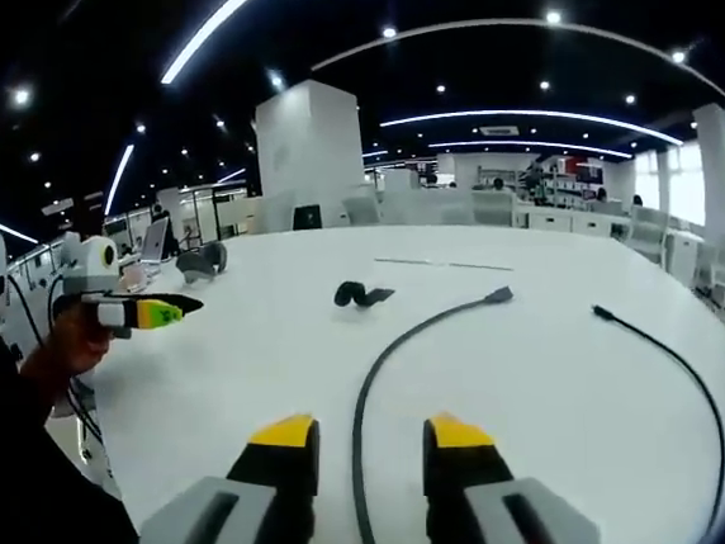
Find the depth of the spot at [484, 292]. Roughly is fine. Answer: I'd estimate 35 cm.
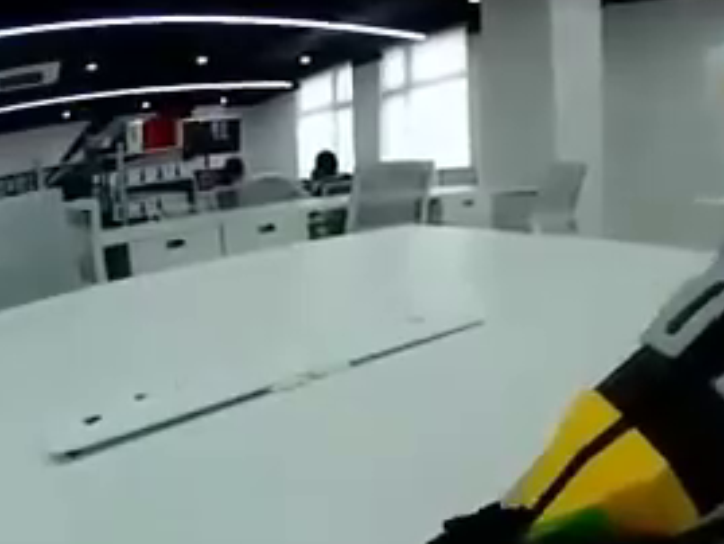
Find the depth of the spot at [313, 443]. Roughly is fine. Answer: I'd estimate 24 cm.
